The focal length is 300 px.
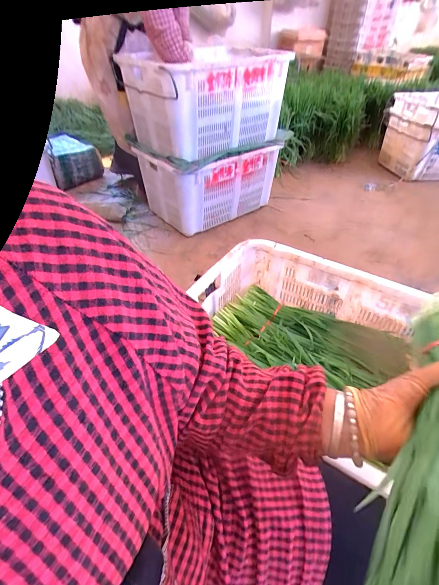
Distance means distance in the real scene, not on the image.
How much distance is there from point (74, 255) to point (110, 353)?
0.067 meters

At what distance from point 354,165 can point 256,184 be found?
0.996 meters

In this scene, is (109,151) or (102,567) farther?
(109,151)

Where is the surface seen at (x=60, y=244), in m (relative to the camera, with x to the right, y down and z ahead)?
(-0.099, -0.030, 0.188)

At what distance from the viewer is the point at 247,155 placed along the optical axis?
58.22 inches

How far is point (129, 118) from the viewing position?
1.490 m

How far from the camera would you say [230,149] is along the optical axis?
4.725 ft

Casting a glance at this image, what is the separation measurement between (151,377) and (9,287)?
0.367 ft

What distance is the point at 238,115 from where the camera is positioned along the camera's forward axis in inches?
53.35

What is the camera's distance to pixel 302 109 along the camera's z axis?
81.14 inches

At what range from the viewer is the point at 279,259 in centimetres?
88.2

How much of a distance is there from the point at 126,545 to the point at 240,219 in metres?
1.649

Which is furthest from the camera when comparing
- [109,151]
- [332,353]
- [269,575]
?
[109,151]

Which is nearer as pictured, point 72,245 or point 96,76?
point 72,245

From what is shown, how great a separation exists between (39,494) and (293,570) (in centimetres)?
36.3

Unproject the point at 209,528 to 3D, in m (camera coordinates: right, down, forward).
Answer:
(-0.012, 0.282, 0.360)

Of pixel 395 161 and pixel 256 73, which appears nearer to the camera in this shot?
pixel 256 73

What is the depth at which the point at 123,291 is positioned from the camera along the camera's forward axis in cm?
21.2

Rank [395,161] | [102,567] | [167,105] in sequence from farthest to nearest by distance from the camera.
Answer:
[395,161] > [167,105] > [102,567]

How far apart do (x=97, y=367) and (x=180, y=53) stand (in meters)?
1.364

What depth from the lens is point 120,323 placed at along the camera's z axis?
20.0 cm

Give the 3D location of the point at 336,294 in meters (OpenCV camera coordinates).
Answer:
(0.332, 0.005, 0.853)

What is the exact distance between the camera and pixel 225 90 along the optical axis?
1.251m
